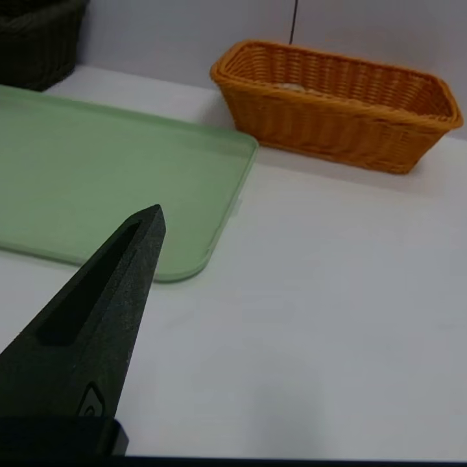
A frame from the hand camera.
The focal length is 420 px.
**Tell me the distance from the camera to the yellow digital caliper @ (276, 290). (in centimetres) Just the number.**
Not in this picture.

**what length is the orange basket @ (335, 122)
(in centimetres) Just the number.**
26.8

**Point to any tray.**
(30, 168)

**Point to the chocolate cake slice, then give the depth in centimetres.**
Can't see any chocolate cake slice.

